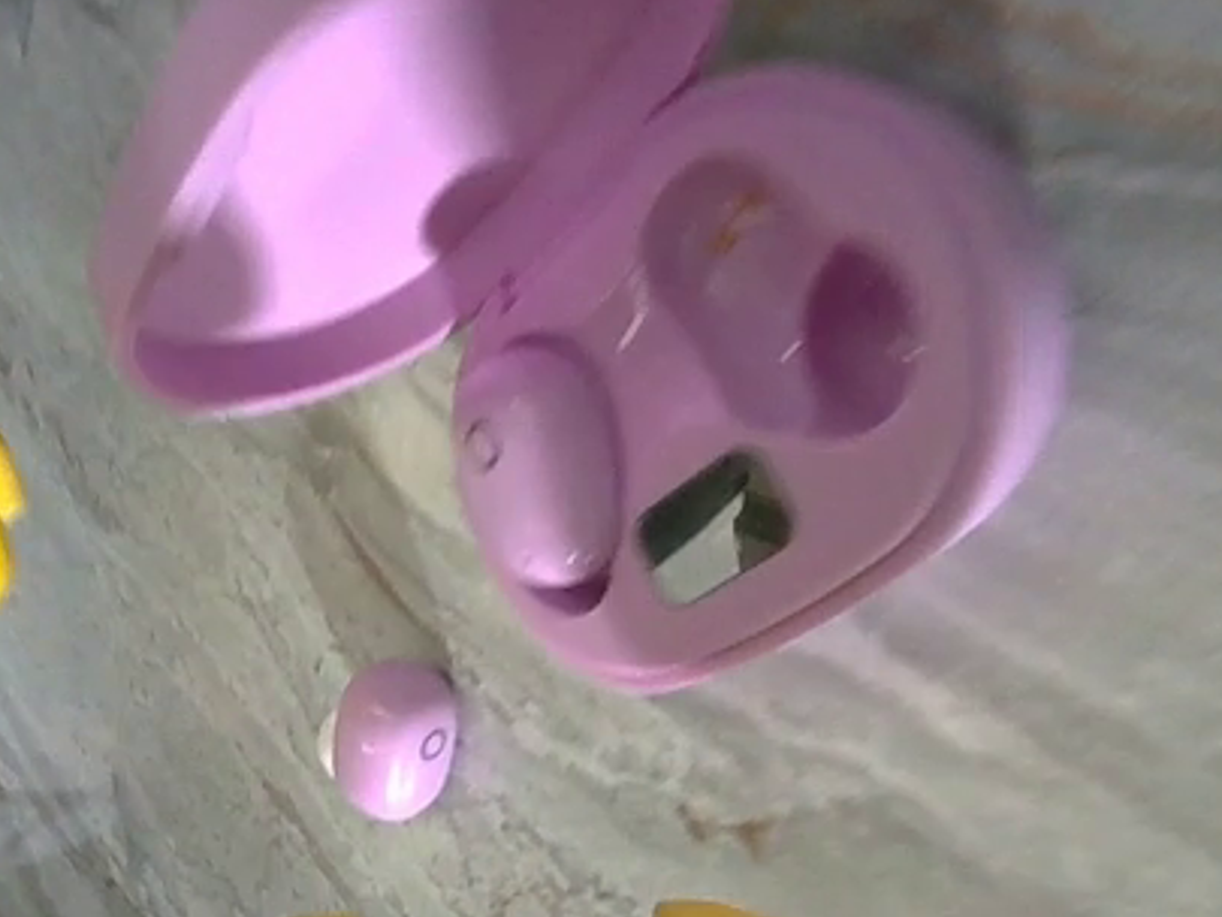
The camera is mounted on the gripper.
**Imagine someone sliding the loose earbud over to the open pink charging case seen at (795, 369). Right or left, in the image?
Options: left | right**
right

**To be at the open pink charging case seen at (795, 369), must the loose earbud go farther from the camera or closer to it?
Options: closer | farther**
closer

**in the picture, is the loose earbud down or up relative to the open pink charging case seen at (795, 369)?
Options: up | down**
down

**I need to know whether the loose earbud is narrow enough for fingers that open to 3.8 cm. Is it?
Options: Yes | No**
Yes

